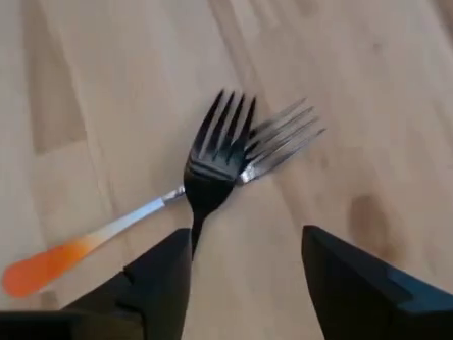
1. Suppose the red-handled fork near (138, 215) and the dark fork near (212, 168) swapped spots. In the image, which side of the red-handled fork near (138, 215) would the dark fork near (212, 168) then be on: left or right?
left
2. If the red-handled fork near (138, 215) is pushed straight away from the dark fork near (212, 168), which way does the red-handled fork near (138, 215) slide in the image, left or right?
left
